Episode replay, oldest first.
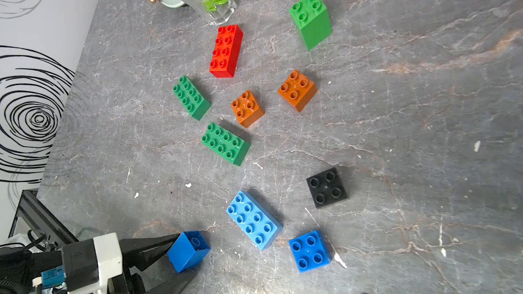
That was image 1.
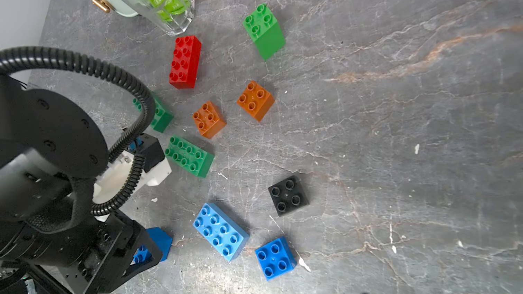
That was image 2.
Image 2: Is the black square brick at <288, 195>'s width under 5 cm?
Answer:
yes
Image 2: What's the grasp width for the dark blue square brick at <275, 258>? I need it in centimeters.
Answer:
Just about 3.7 cm.
